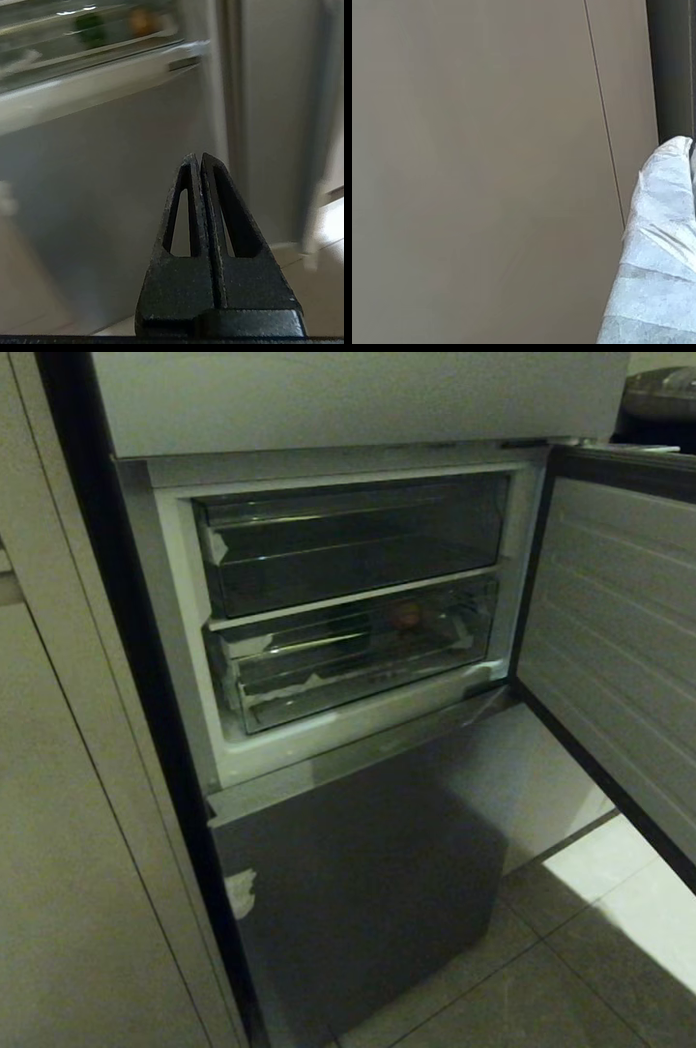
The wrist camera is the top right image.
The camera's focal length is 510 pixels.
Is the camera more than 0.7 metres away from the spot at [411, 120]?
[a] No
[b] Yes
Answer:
[a] No
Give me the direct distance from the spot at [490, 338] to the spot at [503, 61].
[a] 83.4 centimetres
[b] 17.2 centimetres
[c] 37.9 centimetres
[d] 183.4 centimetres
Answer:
[c] 37.9 centimetres
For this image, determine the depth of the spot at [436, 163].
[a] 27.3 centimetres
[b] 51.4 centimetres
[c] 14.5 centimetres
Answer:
[b] 51.4 centimetres
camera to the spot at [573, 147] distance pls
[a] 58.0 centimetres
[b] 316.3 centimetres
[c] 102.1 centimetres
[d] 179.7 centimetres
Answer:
[a] 58.0 centimetres
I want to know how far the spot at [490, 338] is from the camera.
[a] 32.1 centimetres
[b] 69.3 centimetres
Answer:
[b] 69.3 centimetres
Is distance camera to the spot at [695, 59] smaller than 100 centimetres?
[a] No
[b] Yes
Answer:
[b] Yes
